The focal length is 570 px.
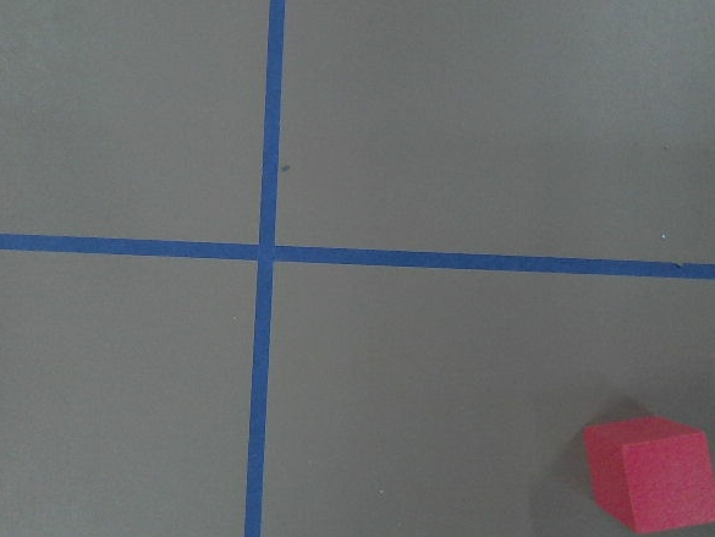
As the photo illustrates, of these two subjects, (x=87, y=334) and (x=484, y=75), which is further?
(x=484, y=75)

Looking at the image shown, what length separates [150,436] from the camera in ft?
1.148

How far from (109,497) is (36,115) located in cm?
24.5

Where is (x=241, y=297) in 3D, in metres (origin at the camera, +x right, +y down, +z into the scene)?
(-0.074, 0.019, 0.359)

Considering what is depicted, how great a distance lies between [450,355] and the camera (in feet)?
1.191

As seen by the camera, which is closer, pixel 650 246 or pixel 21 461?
pixel 21 461

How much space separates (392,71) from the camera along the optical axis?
373mm

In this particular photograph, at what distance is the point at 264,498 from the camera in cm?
35.1

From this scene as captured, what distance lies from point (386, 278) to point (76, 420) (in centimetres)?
21.4

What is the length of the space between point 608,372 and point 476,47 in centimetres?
22.9

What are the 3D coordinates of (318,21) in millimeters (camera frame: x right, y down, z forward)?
(-26, -161, 373)

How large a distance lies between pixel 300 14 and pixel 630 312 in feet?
0.950

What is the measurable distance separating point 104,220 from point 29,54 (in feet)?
0.389

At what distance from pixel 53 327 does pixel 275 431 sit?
15.4cm

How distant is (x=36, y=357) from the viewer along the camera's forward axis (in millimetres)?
350

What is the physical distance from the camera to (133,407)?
35.1 cm

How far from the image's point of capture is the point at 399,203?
1.207ft

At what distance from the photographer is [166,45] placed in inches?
14.45

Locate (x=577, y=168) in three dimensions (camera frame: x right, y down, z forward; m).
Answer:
(0.144, -0.066, 0.376)

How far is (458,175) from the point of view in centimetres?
37.1
